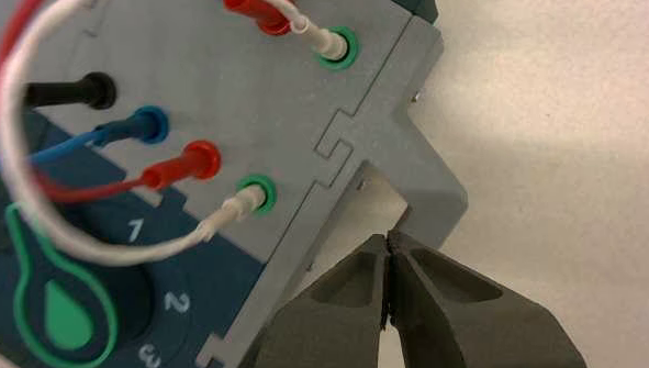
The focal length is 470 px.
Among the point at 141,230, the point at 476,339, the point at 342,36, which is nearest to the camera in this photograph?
the point at 476,339

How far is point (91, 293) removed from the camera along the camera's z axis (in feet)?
0.57

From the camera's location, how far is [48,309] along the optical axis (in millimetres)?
181

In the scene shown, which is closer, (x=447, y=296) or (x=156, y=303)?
(x=447, y=296)

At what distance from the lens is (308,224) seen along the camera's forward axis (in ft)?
0.55

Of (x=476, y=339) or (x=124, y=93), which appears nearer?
(x=476, y=339)

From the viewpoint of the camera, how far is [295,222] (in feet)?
0.56

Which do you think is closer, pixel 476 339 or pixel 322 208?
pixel 476 339

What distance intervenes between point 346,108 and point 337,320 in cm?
9.1

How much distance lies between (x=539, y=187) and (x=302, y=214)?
103mm

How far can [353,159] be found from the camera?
16.0 centimetres

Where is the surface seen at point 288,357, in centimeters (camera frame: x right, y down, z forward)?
(-0.5, 2.6, 7.2)

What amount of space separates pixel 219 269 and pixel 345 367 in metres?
0.12

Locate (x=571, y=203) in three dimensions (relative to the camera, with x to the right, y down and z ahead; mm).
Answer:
(105, 9, 191)

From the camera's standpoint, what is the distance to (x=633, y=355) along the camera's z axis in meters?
0.20

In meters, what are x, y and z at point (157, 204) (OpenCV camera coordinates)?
(-0.063, 0.008, 0.183)

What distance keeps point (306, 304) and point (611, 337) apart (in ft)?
0.57

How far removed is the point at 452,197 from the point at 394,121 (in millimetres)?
32

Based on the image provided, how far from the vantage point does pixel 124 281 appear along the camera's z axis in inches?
7.05

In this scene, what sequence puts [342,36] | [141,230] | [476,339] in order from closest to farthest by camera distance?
1. [476,339]
2. [342,36]
3. [141,230]

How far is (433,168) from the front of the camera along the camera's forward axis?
154mm

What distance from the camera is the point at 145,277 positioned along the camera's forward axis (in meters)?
0.19
